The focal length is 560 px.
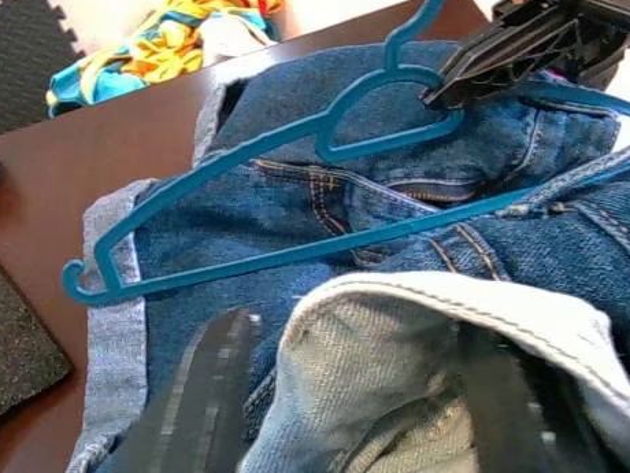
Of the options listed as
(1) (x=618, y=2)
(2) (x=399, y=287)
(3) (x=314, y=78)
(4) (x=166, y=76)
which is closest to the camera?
(2) (x=399, y=287)

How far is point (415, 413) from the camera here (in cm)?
11.3

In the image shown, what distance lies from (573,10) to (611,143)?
7.2 cm

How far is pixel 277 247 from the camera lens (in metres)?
0.31

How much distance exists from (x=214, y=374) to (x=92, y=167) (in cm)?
43.6

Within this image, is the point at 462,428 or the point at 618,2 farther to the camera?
the point at 618,2

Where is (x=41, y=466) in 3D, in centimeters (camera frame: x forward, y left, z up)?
(29.3, 14.3, -12.1)

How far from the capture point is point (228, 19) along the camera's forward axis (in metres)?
0.77

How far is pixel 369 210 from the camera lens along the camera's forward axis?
0.991 ft

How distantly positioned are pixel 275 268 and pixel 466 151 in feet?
0.39

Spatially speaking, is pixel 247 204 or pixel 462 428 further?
pixel 247 204

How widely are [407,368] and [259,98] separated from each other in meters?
0.29

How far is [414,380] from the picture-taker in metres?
0.10

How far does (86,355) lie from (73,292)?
0.04 m

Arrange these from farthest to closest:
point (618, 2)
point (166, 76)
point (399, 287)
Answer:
point (166, 76) > point (618, 2) > point (399, 287)

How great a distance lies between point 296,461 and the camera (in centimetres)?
11.1

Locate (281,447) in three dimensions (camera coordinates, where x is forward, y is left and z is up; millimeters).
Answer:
(110, 7, -41)

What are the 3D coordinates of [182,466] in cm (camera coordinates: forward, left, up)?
(6.8, 1.6, -2.8)

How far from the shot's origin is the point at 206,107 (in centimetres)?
39.2

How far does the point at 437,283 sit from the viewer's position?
3.27 inches

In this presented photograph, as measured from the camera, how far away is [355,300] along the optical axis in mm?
91

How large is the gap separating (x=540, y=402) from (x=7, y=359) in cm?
33.6

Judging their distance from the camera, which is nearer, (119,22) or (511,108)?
(511,108)
